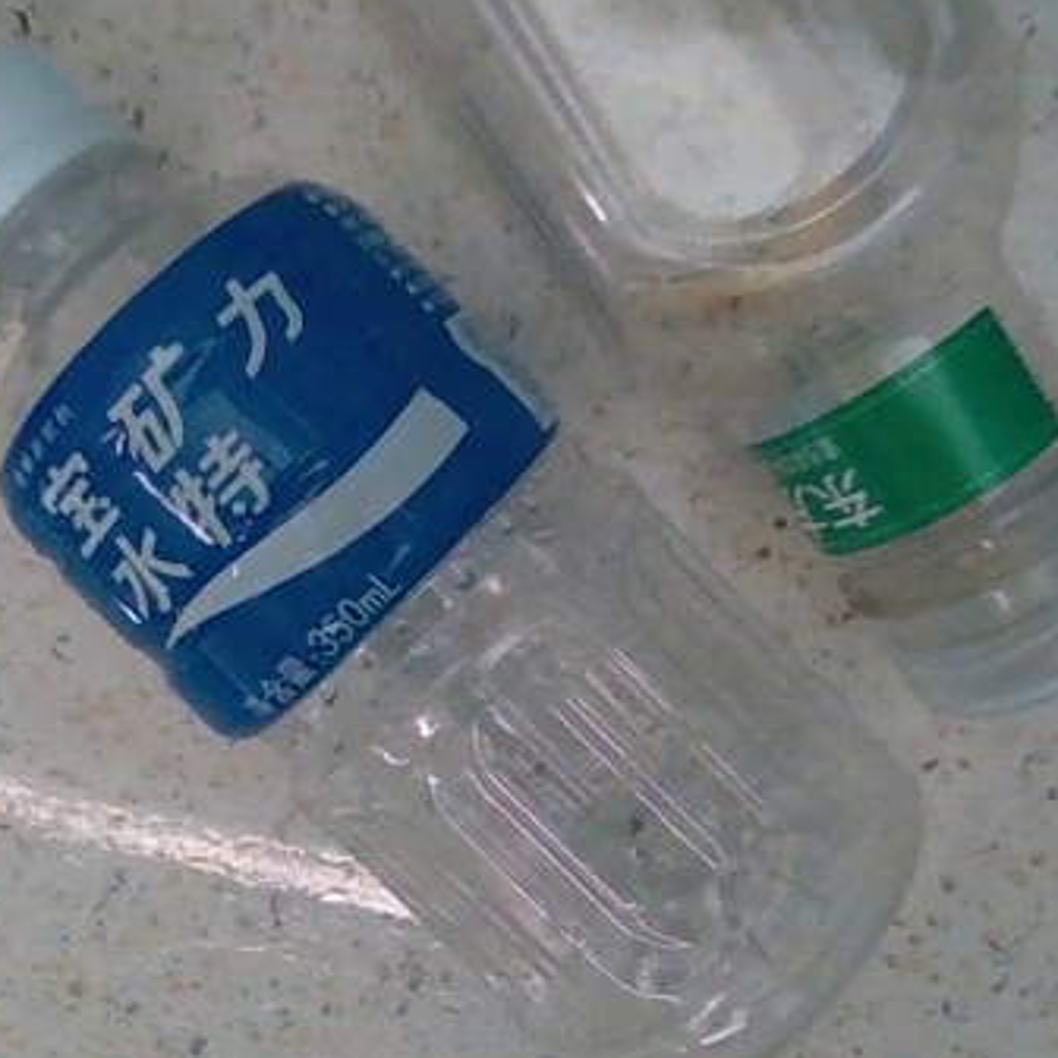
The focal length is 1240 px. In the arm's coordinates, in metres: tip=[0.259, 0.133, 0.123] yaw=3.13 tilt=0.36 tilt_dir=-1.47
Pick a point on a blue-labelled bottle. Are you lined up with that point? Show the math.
Blue-labelled bottle: at (395, 650)
Where the gripper would land: (499, 785)
Error right in the picture: about -0.012 m
Error up in the picture: about 0.016 m
Picture right, in the arm's axes = (cos(yaw), sin(yaw)) = (cos(3.13), sin(3.13)) = (-1.000, 0.012)
Picture up, in the arm's axes = (-sin(yaw), cos(yaw)) = (-0.012, -1.000)
Move = error right * picture right + error up * picture up = -0.012 * (-1.000, 0.012) + 0.016 * (-0.012, -1.000) = (0.012, -0.016) m
Goal = tip + move = (0.259, 0.133) + (0.012, -0.016) = (0.271, 0.117) m
Distance to move = sqrt(0.012^2 + (-0.016)^2) = 0.02000 m
Lined up (within 0.02 m)? 0.02000 >= 0.02, so no
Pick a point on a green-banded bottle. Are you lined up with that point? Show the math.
Green-banded bottle: at (713, 86)
Where the gripper would land: (499, 785)
Error right in the picture: about 0.024 m
Error up in the picture: about 0.079 m
Picture right, in the arm's axes = (cos(yaw), sin(yaw)) = (cos(3.13), sin(3.13)) = (-1.000, 0.012)
Picture up, in the arm's axes = (-sin(yaw), cos(yaw)) = (-0.012, -1.000)
Move = error right * picture right + error up * picture up = 0.024 * (-1.000, 0.012) + 0.079 * (-0.012, -1.000) = (-0.025, -0.079) m
Goal = tip + move = (0.259, 0.133) + (-0.025, -0.079) = (0.234, 0.054) m
Distance to move = sqrt((-0.025)^2 + (-0.079)^2) = 0.083 m
Lined up (within 0.02 m)? 0.083 >= 0.02, so no
